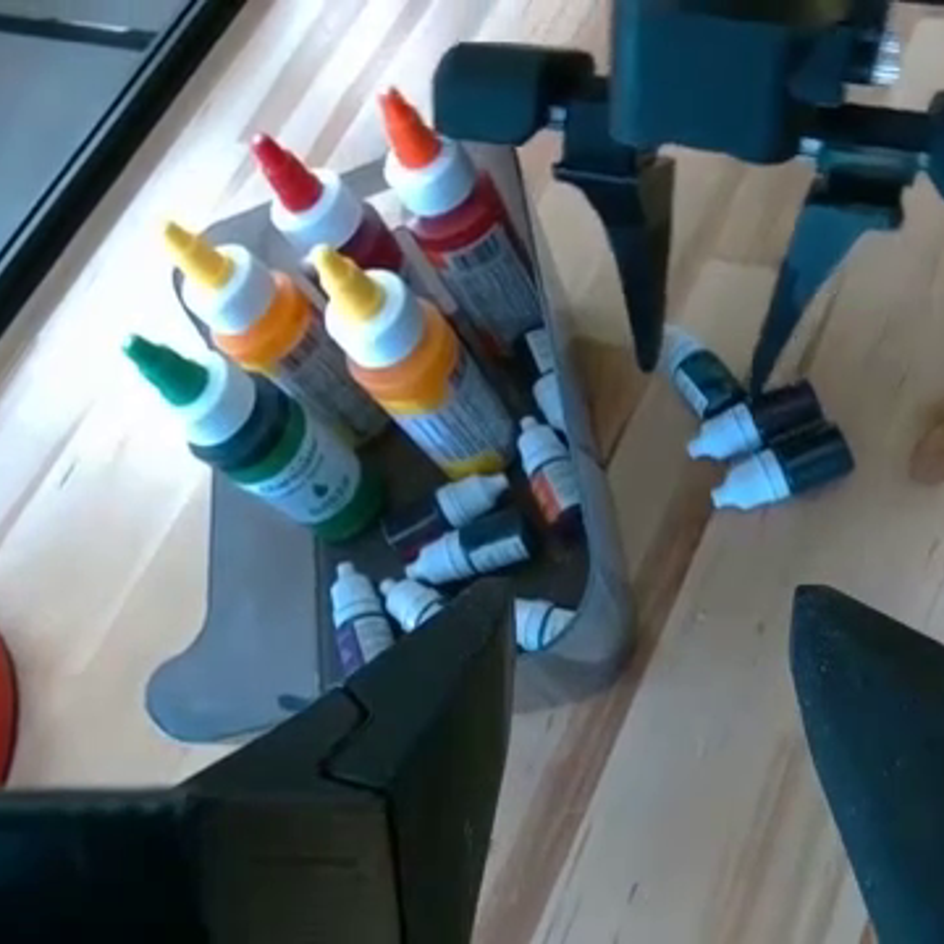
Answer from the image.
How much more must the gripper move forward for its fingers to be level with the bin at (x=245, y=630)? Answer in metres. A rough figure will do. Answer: Around 0.20 metres.
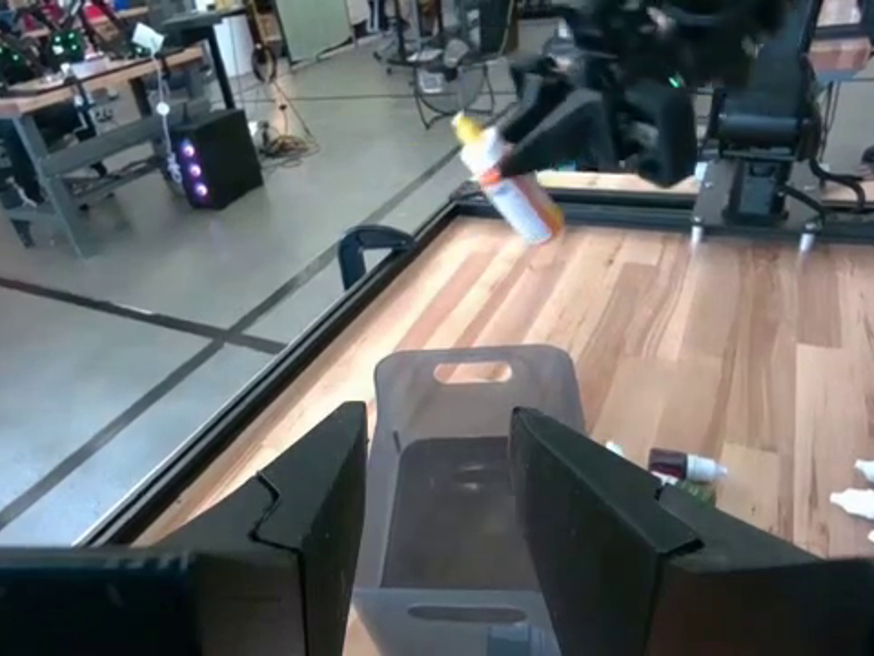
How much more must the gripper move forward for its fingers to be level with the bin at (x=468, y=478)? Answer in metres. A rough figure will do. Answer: Around 0.27 metres.
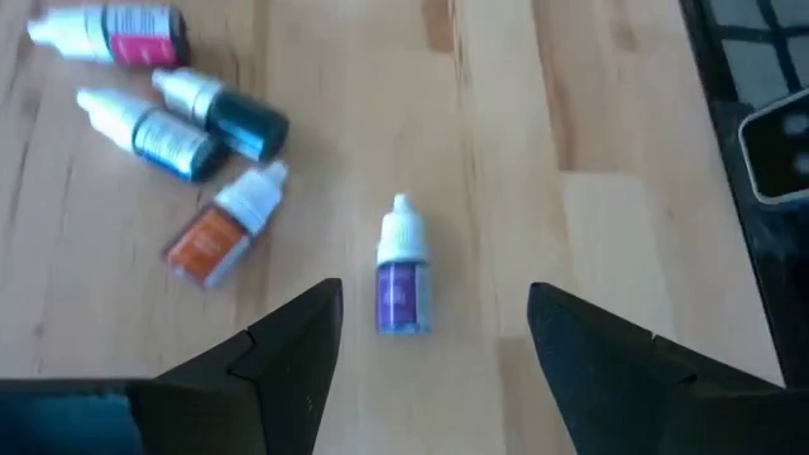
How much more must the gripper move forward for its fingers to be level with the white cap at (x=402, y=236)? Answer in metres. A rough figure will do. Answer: Around 0.04 metres.
